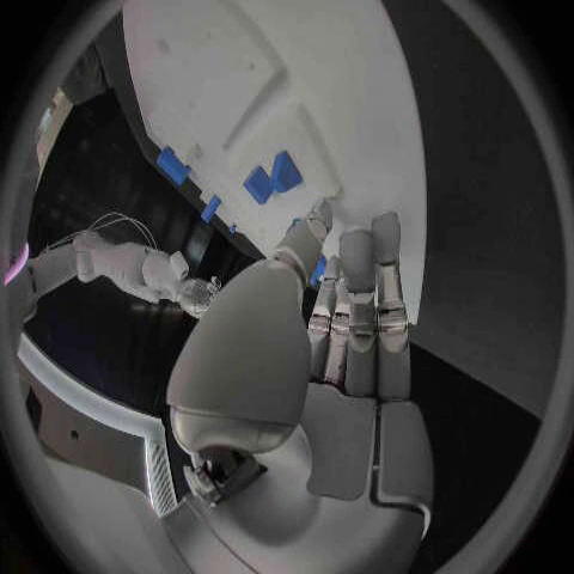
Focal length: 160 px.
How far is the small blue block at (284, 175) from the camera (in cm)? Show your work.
Actual size ≈ 1.8 cm
Endpoints: (275, 161), (291, 187)
Size in the image = sqrt((291 - 275)^2 + (187 - 161)^2) = 31 px
Distance from the camera = focal length * actual size / size in the image = 160 * 1.8 / 31 = 9.3 cm
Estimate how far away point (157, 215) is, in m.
0.56
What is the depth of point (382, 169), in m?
0.07
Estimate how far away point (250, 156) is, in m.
0.12
